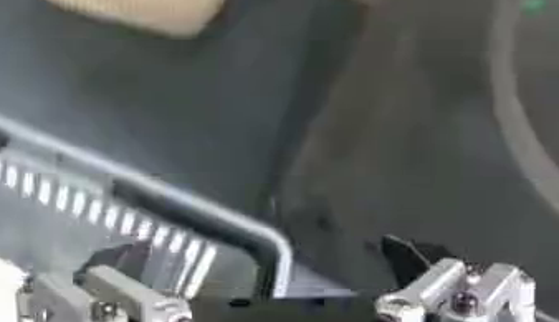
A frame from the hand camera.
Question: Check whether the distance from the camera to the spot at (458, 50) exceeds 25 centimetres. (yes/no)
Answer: yes

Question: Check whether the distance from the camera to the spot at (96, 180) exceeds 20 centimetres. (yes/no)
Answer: yes

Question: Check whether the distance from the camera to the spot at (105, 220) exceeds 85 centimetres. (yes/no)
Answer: no

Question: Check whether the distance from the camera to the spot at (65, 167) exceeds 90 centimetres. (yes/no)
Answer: no

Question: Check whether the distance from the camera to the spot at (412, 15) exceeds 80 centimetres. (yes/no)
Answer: no

